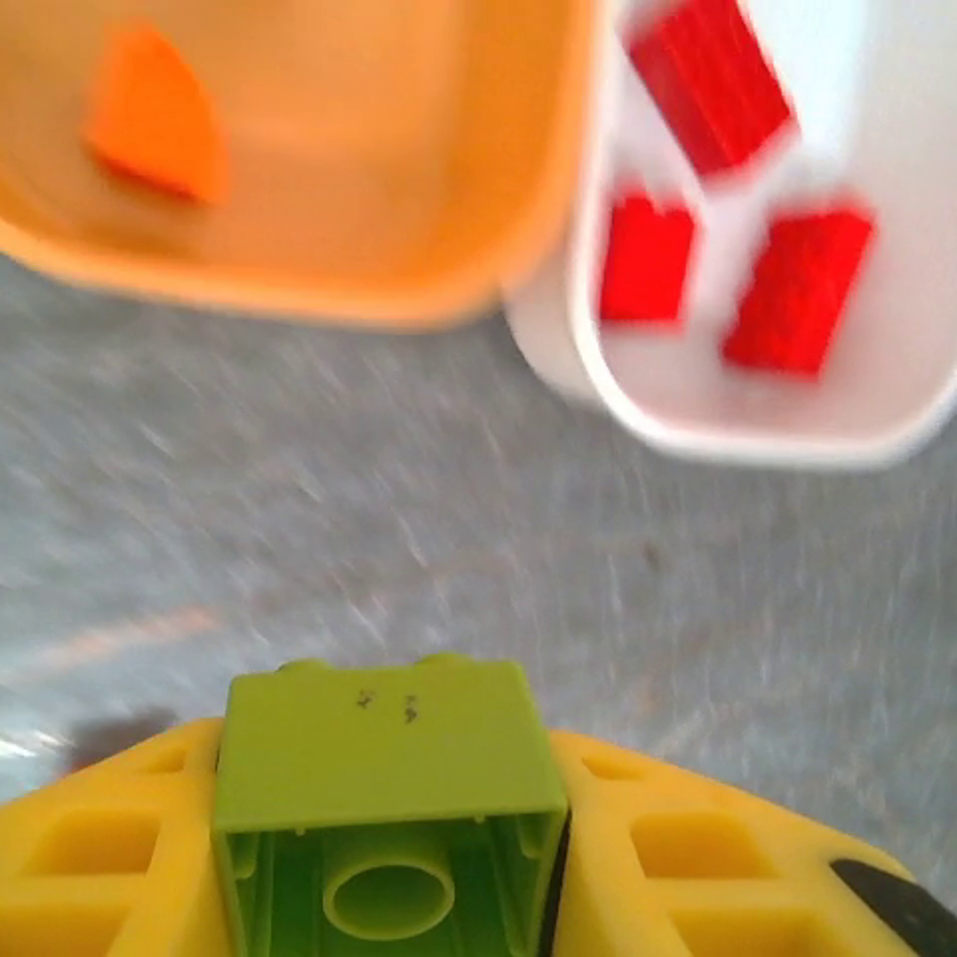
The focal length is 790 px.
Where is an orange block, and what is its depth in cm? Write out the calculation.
Pixel: (148, 130)
Edge pixels: (96, 86), (215, 126)
Span in pixels = sqrt((215 - 96)^2 + (126 - 86)^2) = 126 px
True span ≈ 3.0 cm
Distance from the camera = focal length * true span / span in pixels = 790 * 3.0 / 126 = 18.8 cm
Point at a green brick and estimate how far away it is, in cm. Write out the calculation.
Pixel: (393, 802)
Edge pixels: (216, 806), (567, 806)
Span in pixels = 567 - 216 = 351 px
True span ≈ 3.1 cm
Distance from the camera = focal length * true span / span in pixels = 790 * 3.1 / 351 = 7.0 cm
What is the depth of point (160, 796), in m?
0.072
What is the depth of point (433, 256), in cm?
23.5
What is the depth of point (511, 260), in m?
0.200
